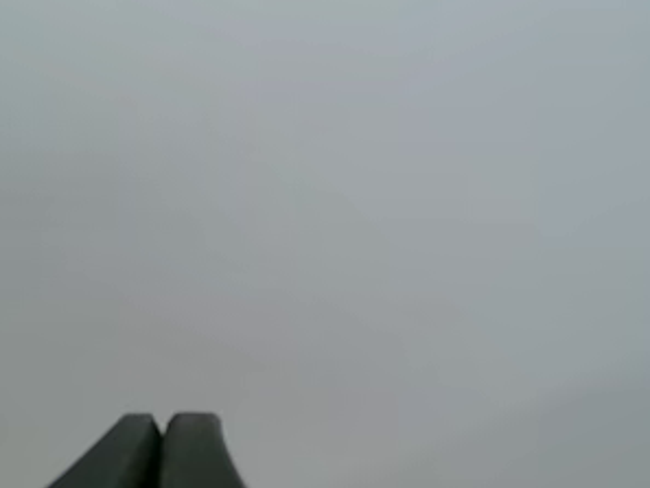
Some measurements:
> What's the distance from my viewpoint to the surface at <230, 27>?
0.236 meters.
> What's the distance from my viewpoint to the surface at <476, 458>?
0.282 meters.
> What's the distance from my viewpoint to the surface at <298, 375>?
0.273 meters.
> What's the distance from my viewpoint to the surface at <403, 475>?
0.285 meters.
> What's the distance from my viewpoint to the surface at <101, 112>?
0.245 meters.
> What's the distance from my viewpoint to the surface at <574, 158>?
0.248 meters.
